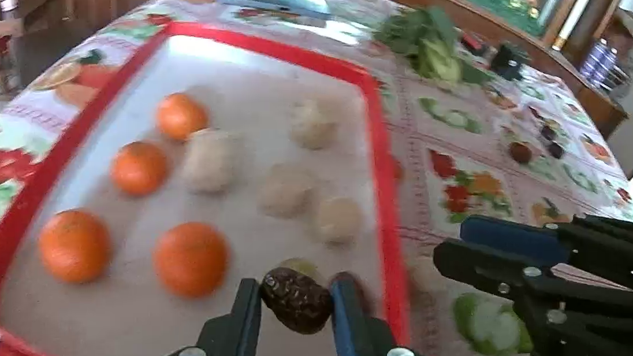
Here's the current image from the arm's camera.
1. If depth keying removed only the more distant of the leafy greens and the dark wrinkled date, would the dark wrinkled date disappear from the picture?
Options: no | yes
no
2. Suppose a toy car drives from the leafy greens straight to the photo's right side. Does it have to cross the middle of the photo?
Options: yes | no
no
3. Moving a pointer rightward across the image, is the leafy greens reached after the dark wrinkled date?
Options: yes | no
yes
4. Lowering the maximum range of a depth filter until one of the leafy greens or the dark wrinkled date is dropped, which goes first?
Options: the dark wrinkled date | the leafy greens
the leafy greens
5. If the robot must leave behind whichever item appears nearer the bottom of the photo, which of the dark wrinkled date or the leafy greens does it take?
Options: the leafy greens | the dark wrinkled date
the leafy greens
